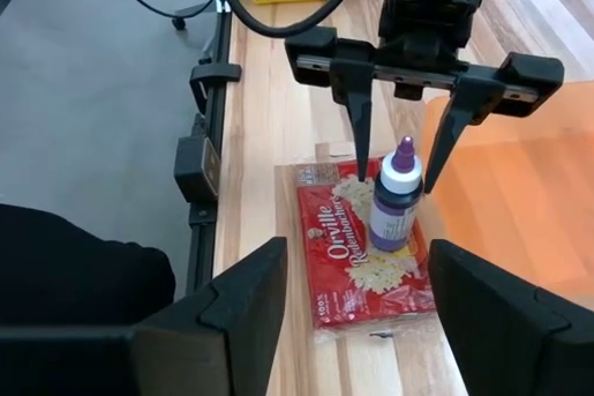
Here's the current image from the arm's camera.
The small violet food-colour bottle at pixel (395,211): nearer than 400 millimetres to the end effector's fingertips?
Yep.

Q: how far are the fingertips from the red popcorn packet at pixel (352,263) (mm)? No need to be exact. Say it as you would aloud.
Two hundred four millimetres.

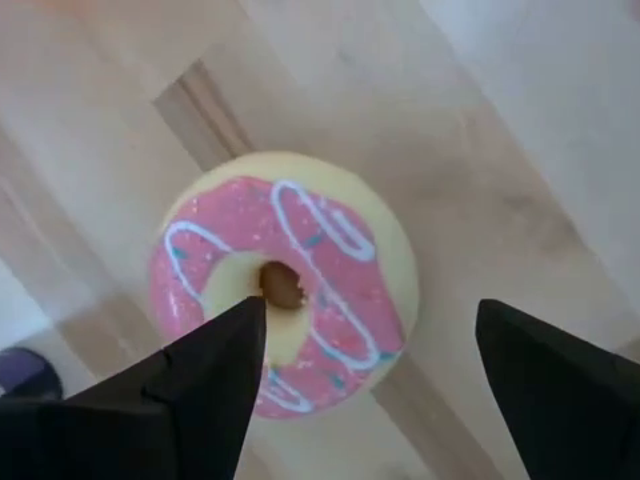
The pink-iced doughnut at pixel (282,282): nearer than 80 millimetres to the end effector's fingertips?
Yep.

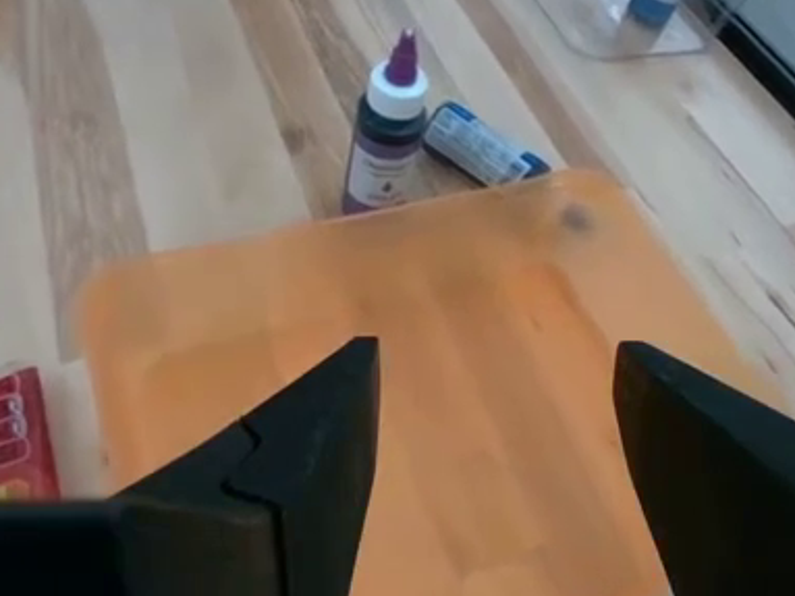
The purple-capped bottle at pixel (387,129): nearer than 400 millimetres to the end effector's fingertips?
Yep.

